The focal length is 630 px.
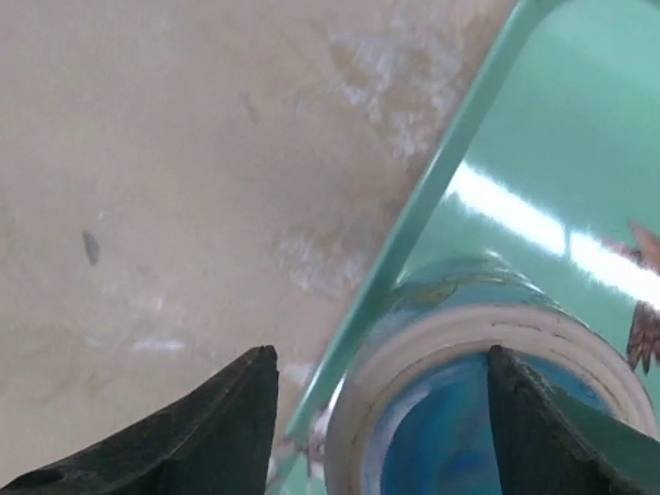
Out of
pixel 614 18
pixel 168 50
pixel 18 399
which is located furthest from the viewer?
pixel 18 399

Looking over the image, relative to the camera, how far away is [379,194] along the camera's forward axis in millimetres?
262

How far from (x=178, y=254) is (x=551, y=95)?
166 mm

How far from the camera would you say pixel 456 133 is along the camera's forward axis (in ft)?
0.794

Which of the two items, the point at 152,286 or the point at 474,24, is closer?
the point at 474,24

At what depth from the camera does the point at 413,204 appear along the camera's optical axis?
243 millimetres

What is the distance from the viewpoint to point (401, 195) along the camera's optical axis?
10.26 inches

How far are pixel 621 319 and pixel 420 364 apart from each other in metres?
0.146

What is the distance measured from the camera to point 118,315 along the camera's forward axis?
281mm

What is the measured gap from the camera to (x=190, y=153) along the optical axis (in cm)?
27.0

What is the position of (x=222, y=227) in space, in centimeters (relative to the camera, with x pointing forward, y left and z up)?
(27.2, 4.5, 0.8)

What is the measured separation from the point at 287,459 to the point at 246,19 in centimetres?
18.4

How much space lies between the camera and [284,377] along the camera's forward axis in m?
0.274

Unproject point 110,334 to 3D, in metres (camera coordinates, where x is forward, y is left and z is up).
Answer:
(0.282, 0.095, -0.038)

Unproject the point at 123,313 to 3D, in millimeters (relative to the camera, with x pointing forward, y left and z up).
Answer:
(281, 89, -29)

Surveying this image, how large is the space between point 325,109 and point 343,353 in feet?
0.327

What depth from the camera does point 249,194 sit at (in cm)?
26.9

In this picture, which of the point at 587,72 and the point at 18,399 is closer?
the point at 587,72

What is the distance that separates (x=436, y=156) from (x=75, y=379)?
0.605 feet

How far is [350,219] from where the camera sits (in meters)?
0.264

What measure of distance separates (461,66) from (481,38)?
13mm

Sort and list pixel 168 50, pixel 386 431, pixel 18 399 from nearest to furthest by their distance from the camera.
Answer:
pixel 386 431 → pixel 168 50 → pixel 18 399

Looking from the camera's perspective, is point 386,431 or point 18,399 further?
point 18,399
